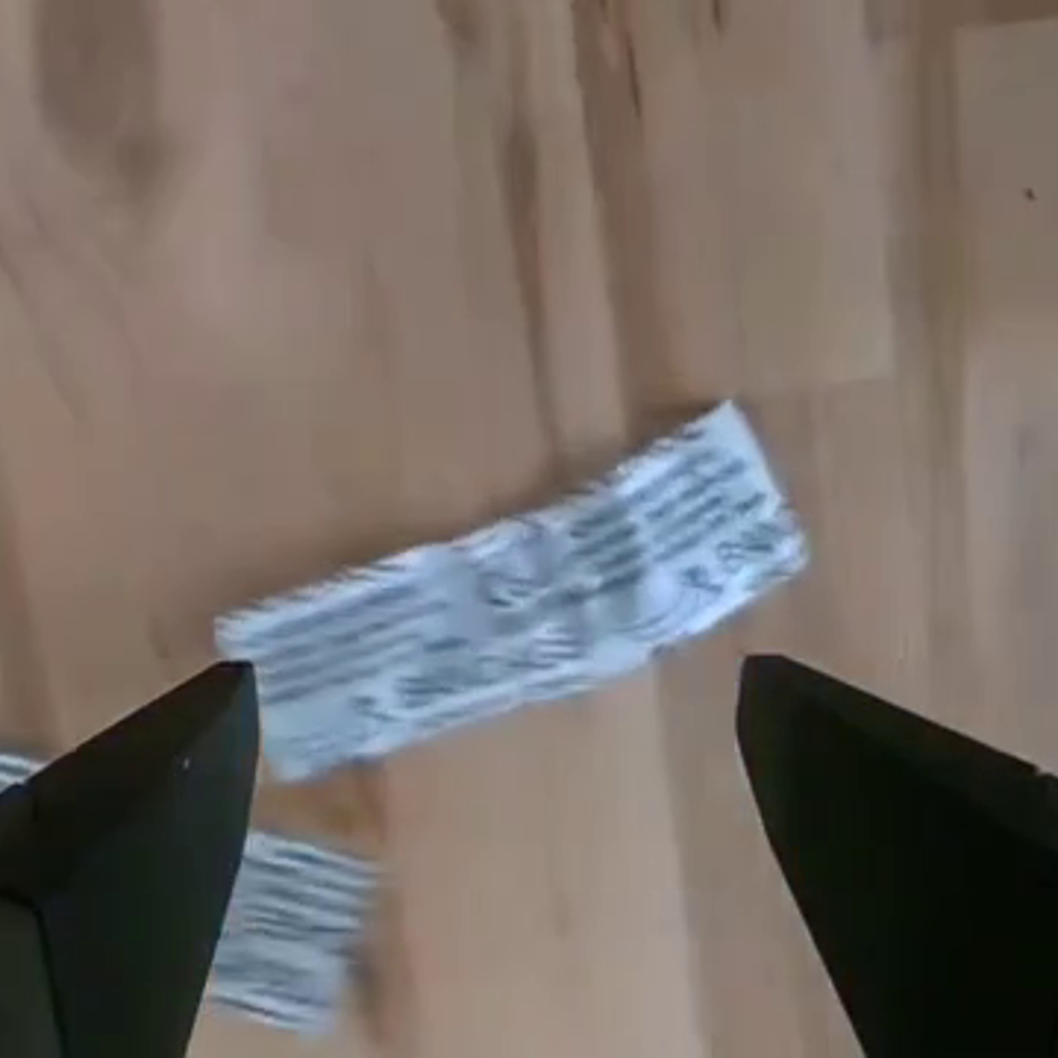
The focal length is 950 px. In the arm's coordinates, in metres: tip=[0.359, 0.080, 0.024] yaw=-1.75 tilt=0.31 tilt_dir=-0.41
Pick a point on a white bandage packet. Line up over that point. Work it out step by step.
White bandage packet: pixel (501, 618)
Going straight down, the gripper lands at: (480, 642)
Gap right in the image ~ 0.002 m
Gap up in the image ~ 0.003 m
Image right, in the arm's axes = (cos(yaw), sin(yaw)) = (cos(-1.75), sin(-1.75)) = (-0.178, -0.984)
Image up, in the arm's axes = (-sin(yaw), cos(yaw)) = (0.984, -0.178)
Move = gap right * image right + gap up * image up = 0.002 * (-0.178, -0.984) + 0.003 * (0.984, -0.178) = (0.003, -0.003) m
New position = tip + move = (0.359, 0.080) + (0.003, -0.003) = (0.362, 0.077) m
Distance to move = sqrt(0.003**2 + (-0.003)**2) = 0.004 m
Lined up to begin with (within 0.02 m)? 0.004 < 0.02, so yes
